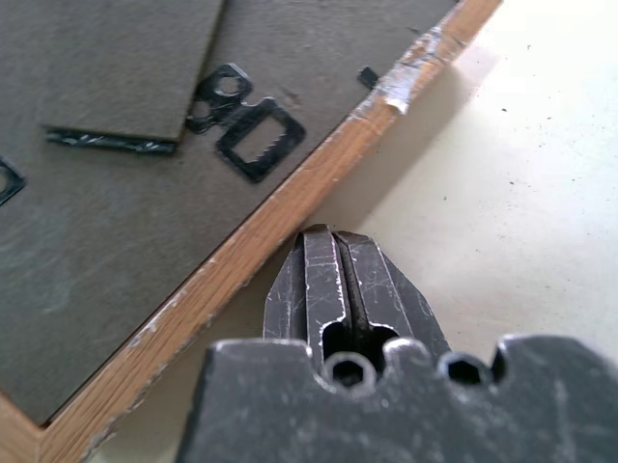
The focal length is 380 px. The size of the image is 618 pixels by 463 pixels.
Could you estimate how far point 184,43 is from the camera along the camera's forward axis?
9.7cm

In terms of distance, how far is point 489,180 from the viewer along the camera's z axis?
116mm

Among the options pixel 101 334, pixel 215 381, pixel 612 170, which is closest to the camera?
pixel 215 381

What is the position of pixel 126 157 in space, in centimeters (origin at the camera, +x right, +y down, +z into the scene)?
(-4.3, -1.8, 9.2)

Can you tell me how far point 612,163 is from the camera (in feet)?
0.385

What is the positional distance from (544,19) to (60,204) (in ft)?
0.536

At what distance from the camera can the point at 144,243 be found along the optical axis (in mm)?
88

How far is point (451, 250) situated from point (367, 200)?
28 millimetres

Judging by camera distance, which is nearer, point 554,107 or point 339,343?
point 339,343

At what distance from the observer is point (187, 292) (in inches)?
3.31

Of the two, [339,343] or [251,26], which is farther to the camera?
[251,26]

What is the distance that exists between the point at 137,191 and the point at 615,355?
131mm

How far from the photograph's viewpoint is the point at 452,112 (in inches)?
4.89

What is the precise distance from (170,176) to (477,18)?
92 mm

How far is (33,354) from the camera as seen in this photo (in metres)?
0.082

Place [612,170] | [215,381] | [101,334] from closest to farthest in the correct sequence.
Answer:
[215,381], [101,334], [612,170]

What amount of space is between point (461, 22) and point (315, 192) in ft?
0.205

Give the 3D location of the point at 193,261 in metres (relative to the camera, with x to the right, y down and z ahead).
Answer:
(-0.025, 0.007, 0.086)

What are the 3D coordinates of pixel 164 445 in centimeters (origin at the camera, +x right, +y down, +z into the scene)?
(-3.6, 5.5, 9.7)

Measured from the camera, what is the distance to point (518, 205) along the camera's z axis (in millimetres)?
114

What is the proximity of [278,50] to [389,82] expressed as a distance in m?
0.030

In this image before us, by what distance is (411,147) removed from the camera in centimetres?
12.2

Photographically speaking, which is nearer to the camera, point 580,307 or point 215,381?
point 215,381
